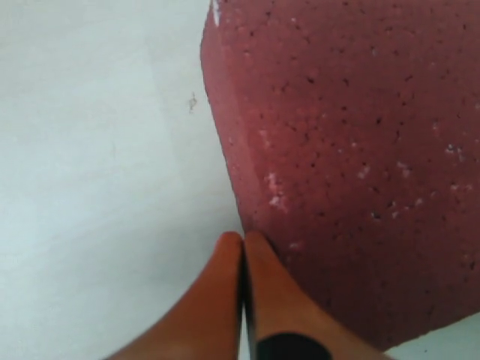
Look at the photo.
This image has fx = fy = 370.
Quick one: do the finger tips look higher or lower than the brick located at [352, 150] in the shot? Lower.
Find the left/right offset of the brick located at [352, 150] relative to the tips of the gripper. Right 3.3 centimetres.
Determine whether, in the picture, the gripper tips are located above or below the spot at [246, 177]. Below.
